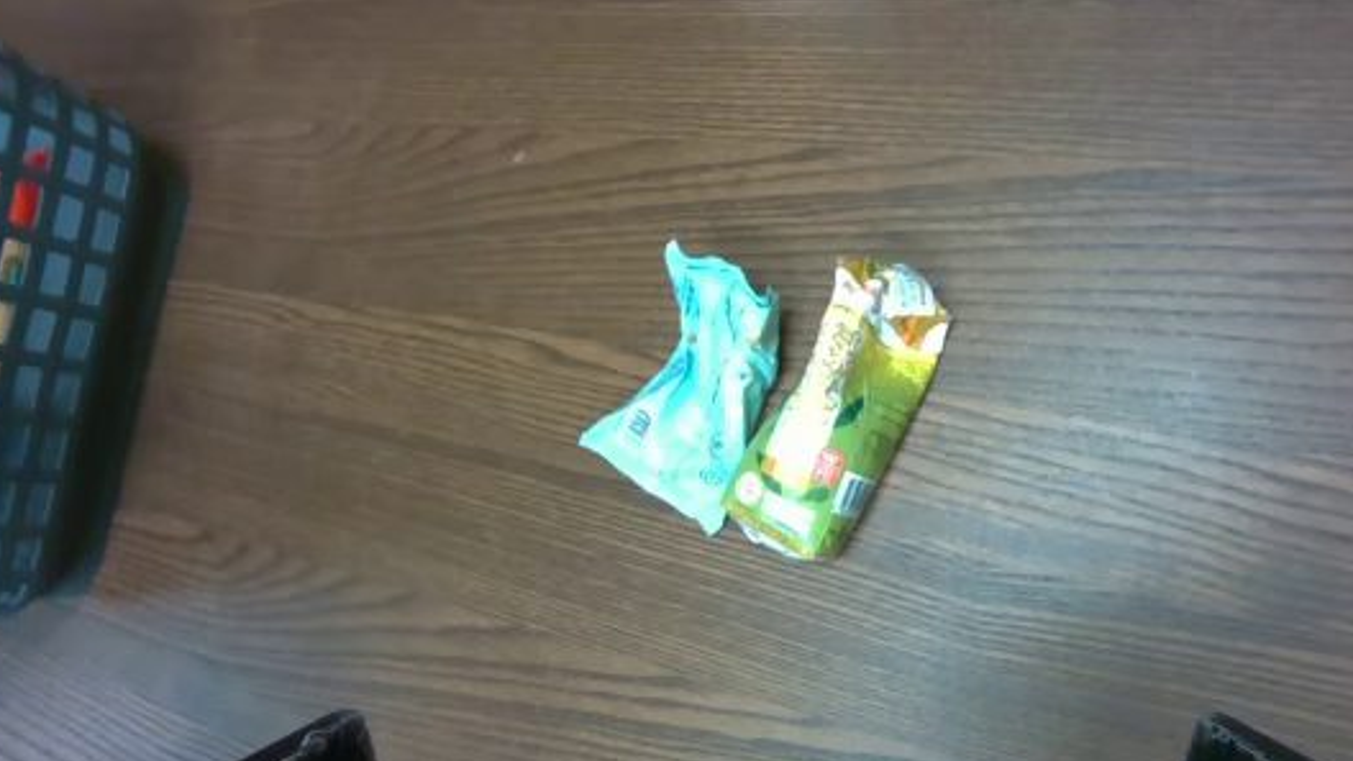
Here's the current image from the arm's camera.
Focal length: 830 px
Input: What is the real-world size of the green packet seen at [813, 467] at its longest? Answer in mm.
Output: 141 mm
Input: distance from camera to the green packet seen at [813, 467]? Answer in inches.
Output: 14.5 in
